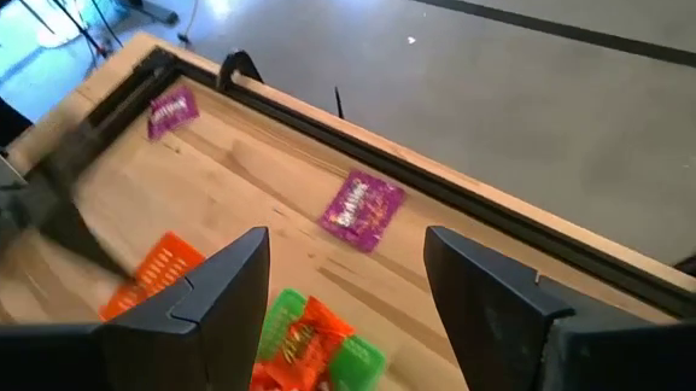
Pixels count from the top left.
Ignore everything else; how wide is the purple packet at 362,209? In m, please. Somewhere near 0.069 m.
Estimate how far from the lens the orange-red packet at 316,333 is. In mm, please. Depth: 341 mm.
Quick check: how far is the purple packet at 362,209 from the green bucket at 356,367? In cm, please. 17.5 cm
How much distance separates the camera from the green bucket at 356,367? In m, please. Approximately 0.332 m.
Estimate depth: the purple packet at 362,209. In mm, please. Maybe 453 mm.
